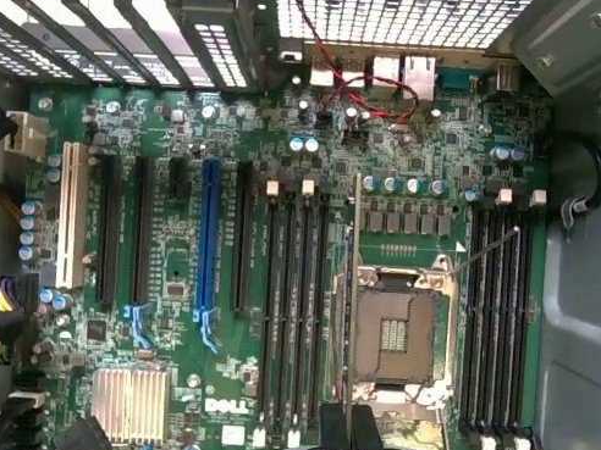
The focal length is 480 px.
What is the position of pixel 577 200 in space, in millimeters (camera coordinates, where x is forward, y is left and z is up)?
(266, -155, 14)

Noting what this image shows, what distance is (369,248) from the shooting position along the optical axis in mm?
295

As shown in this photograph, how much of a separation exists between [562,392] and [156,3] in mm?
285

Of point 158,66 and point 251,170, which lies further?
point 251,170

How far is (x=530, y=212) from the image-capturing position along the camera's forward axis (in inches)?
11.26

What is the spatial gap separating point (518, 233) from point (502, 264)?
0.069ft

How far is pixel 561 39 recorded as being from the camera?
8.28 inches

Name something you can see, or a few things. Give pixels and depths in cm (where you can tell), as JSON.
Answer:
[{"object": "ram", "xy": [354, 294]}, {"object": "CPU socket", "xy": [403, 333], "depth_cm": 29.2}]

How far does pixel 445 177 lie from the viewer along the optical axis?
0.969ft

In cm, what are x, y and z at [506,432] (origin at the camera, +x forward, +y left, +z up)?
(27.9, -12.3, -12.4)

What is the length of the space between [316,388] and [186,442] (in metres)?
0.088

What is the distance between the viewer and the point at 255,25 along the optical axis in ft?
0.784

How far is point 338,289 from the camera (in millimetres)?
294

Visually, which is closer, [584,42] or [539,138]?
[584,42]

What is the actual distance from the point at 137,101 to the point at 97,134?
0.104 feet

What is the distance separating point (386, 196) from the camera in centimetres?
29.6

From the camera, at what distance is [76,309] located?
296 mm

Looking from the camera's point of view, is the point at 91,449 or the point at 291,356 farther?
the point at 291,356
